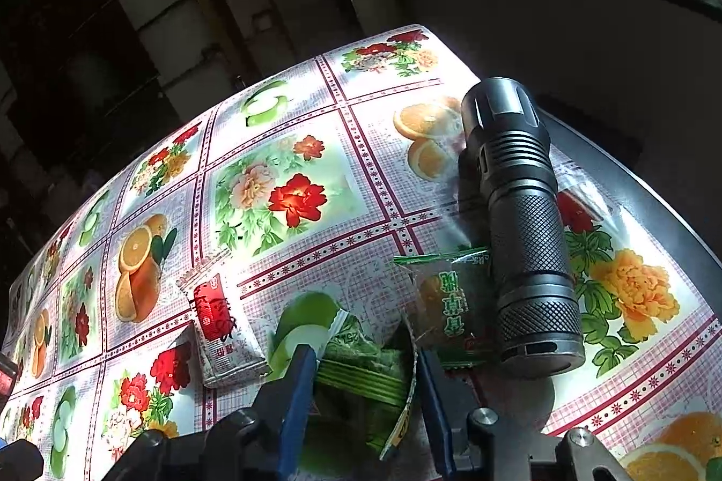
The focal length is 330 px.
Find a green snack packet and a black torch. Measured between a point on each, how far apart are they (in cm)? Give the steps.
Green snack packet: pixel (454, 301), depth ≈ 12.2 cm
Black torch: pixel (540, 341), depth ≈ 9.0 cm
Difference in the image plane ≈ 2.2 cm
Depth difference = 12.2 − 9.0 = 3.2 cm
Distance = √(difference in the image plane² + depth difference²) = √(2.2² + 3.2²) = 3.9 cm
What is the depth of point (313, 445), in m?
0.120
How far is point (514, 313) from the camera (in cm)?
10.1
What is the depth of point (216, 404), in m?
0.146
